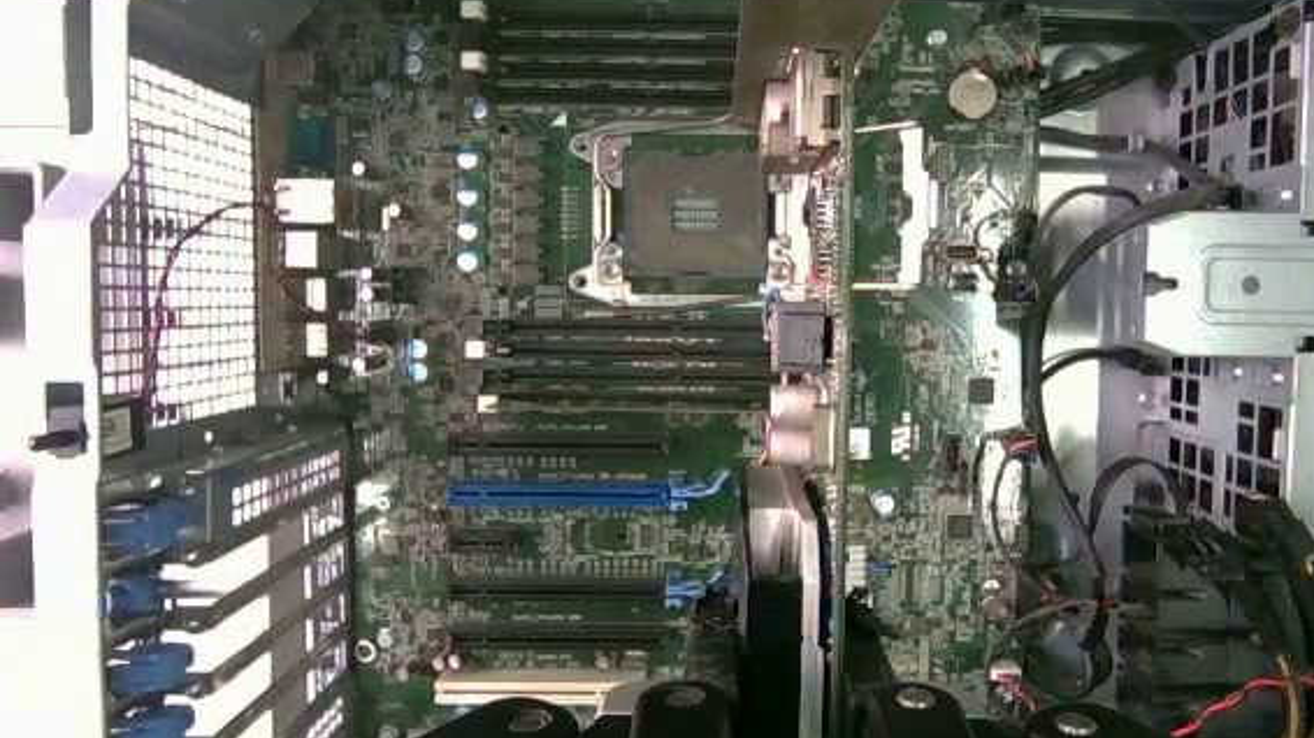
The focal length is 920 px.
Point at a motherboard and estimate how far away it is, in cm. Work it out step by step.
Location: (544, 309)
Endpoints: (305, 370), (1020, 370)
Size in pixels = 1020 - 305 = 715 px
Actual size: about 29.4 cm
Distance = focal length * actual size / size in pixels = 920 * 29.4 / 715 = 37.8 cm
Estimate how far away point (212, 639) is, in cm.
27.9
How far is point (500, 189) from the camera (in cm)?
37.4
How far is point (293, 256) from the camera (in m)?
0.346
